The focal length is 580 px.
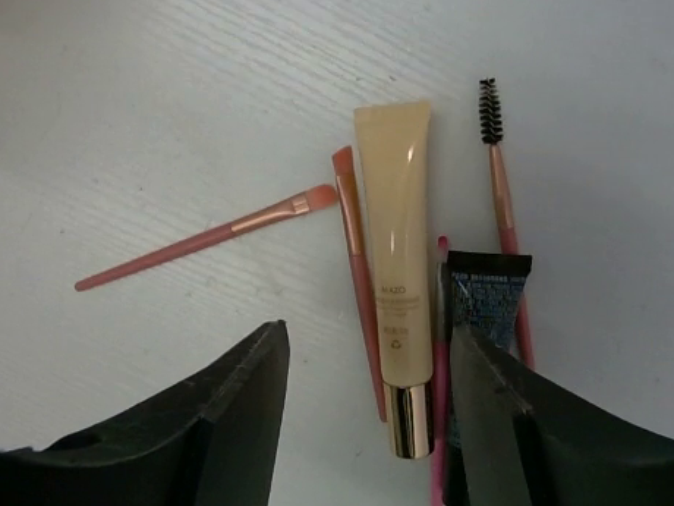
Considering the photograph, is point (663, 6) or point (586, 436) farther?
point (663, 6)

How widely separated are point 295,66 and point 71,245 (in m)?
0.107

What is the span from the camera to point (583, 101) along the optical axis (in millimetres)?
192

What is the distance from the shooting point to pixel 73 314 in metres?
0.225

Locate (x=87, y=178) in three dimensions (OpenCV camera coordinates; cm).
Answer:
(-9.1, -2.7, 21.4)

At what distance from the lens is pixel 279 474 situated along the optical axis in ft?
0.755

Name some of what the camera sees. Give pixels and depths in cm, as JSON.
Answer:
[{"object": "desk", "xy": [636, 52], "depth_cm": 18.7}, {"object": "cream tube", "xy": [394, 242], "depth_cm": 19.3}, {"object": "dark tube", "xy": [485, 294], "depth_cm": 19.5}]

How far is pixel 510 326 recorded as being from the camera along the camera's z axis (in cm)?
19.6

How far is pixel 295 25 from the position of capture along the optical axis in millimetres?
196

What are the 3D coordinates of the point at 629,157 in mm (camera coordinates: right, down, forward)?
(101, -33, 194)

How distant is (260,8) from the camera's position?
196 mm

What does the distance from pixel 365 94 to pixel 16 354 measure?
0.168 metres

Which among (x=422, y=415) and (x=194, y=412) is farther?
(x=422, y=415)

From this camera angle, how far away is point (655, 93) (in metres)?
0.189

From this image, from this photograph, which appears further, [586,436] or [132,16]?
[132,16]

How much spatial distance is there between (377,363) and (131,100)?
5.10 inches

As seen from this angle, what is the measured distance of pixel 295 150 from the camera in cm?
20.4

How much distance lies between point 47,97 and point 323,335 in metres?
0.131
